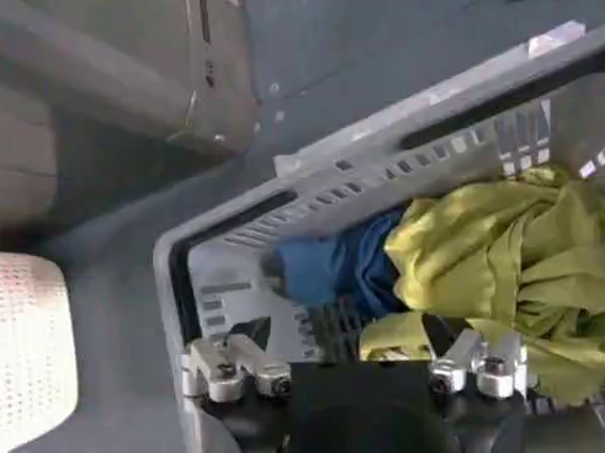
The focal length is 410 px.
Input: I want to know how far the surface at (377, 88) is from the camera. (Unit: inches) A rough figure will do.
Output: 22 inches
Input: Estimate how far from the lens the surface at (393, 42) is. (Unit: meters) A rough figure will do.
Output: 0.57 meters
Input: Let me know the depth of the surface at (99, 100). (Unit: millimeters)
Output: 448 millimeters
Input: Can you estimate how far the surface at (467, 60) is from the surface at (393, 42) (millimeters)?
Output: 108 millimeters
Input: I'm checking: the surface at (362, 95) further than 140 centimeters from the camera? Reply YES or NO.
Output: NO
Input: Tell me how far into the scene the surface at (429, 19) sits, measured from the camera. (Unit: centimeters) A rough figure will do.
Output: 55 centimeters
